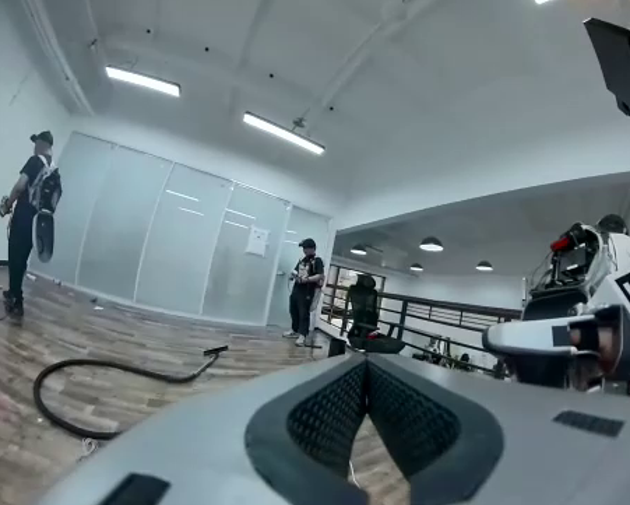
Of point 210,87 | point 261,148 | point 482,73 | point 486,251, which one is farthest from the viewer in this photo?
point 486,251

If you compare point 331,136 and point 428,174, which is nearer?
point 428,174

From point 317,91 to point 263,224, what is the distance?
2.50m

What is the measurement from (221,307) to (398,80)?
4.59m

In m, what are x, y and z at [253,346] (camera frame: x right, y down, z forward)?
(-0.888, 1.292, 2.866)

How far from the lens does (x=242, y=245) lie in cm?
389.2

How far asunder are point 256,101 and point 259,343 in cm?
395.6

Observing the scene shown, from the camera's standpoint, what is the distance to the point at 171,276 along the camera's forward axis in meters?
3.39

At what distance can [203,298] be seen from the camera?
358.8cm

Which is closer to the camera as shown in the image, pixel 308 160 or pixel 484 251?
pixel 308 160

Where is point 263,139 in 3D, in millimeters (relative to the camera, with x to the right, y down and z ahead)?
(-1104, -2233, 3984)

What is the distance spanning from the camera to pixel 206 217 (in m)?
3.64

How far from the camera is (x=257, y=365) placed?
2239mm

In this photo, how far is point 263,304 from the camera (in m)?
4.03

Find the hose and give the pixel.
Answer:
(94, 363)

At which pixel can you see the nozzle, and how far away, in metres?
(214, 351), 2.242 metres

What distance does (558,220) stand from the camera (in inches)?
115.34

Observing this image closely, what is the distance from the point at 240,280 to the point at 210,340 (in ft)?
4.40

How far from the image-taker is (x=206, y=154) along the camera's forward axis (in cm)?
361.7
